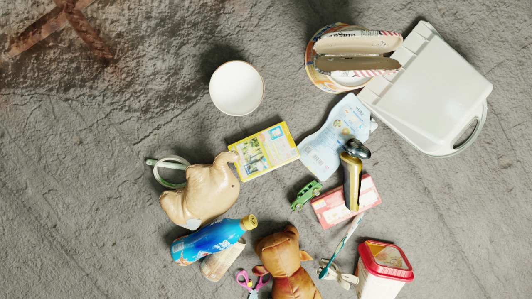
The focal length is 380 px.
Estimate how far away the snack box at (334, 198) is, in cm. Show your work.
Opposite edges: (316, 215), (375, 187)
True size parallel to the image plane ≈ 15.5 cm
Size in pixels = √((375 − 316)² + (215 − 187)²) = 65 px
Depth = focal length × true size ÷ size in pixels = 380 × 15.5 ÷ 65 = 90.6 cm
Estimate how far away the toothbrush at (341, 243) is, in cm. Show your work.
Opposite edges: (362, 212), (319, 279)
True size parallel to the image plane ≈ 18.7 cm
Size in pixels = √((362 − 319)² + (279 − 212)²) = 80 px
Depth = focal length × true size ÷ size in pixels = 380 × 18.7 ÷ 80 = 88.8 cm
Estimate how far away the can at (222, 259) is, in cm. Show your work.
Opposite edges: (241, 236), (208, 279)
True size parallel to the image plane ≈ 12.7 cm
Size in pixels = √((241 − 208)² + (279 − 236)²) = 54 px
Depth = focal length × true size ÷ size in pixels = 380 × 12.7 ÷ 54 = 89.4 cm
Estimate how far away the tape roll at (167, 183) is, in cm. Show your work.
Opposite edges: (154, 165), (190, 165)
True size parallel to the image plane ≈ 8.0 cm
Size in pixels = 190 − 154 = 36 px
Depth = focal length × true size ÷ size in pixels = 380 × 8.0 ÷ 36 = 84.4 cm
